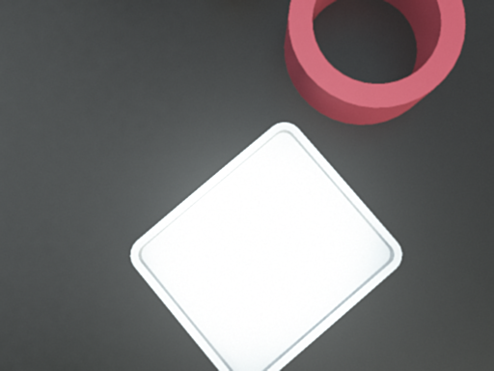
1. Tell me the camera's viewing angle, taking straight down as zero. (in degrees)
5
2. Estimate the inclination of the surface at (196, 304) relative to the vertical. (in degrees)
90
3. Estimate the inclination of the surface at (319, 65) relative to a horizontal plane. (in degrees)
0
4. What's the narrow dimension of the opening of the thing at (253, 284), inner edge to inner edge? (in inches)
4.3
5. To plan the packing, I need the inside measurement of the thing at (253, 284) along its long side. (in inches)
5.0
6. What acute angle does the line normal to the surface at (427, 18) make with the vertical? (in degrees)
90
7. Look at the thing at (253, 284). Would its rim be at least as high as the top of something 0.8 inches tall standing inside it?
no
